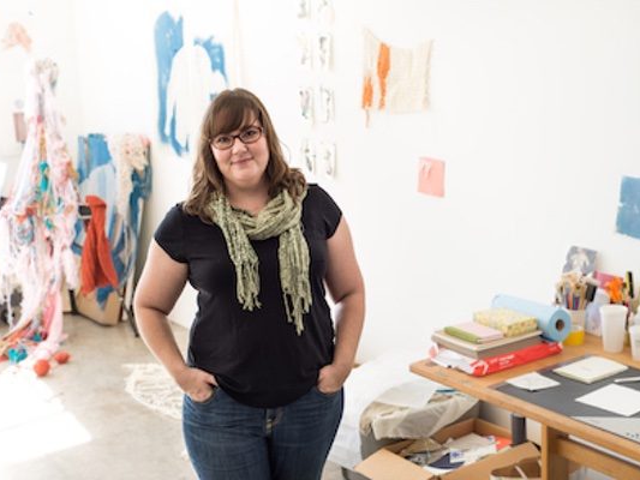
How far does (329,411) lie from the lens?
6.68 ft

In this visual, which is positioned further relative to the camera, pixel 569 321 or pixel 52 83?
pixel 52 83

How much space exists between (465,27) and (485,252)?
77 centimetres

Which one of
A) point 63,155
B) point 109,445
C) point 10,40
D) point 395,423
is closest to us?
point 395,423

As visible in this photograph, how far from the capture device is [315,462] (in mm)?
2032

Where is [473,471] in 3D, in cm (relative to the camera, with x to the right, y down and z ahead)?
(47, 71, 266)

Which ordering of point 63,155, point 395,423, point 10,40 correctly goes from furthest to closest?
1. point 10,40
2. point 63,155
3. point 395,423

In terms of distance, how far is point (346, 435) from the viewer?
10.0 feet

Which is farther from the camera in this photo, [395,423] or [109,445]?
[109,445]

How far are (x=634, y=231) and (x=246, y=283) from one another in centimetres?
124

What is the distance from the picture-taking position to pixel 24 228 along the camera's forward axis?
4444 mm

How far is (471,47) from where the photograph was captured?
2912mm

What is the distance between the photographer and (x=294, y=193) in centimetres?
204

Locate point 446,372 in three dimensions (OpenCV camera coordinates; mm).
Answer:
(336, 353, 2315)

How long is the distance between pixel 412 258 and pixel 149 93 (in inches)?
86.1

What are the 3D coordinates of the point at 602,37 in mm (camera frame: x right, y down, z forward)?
(819, -588, 2520)

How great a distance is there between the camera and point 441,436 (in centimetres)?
300

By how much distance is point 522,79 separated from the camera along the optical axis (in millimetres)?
2762

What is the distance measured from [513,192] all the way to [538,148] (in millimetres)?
180

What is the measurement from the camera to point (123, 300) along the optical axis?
16.4 ft

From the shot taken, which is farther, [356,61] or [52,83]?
[52,83]

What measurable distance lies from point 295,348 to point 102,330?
10.6 feet

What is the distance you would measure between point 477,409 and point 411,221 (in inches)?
29.1
